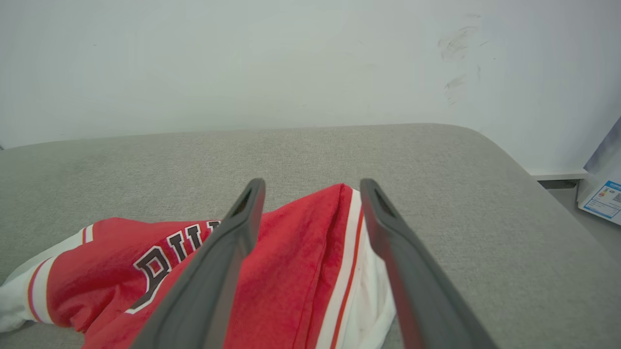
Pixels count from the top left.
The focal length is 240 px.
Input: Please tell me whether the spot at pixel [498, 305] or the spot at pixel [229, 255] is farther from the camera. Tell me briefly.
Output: The spot at pixel [498, 305] is the more distant one.
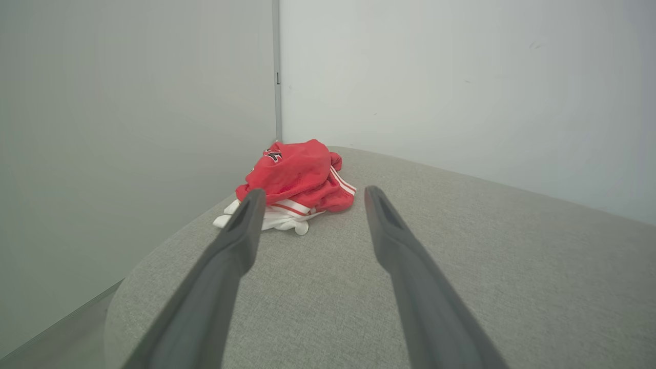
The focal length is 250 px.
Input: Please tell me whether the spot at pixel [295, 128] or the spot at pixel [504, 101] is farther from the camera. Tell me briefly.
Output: The spot at pixel [295, 128] is the more distant one.
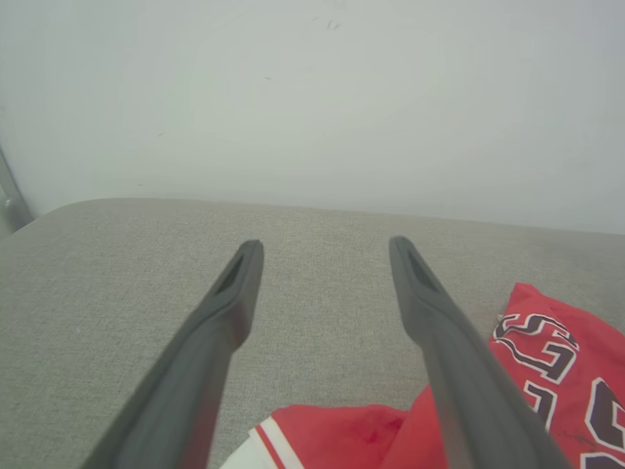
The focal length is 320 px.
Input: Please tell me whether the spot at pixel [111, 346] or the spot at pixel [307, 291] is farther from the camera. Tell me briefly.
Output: The spot at pixel [307, 291] is the more distant one.
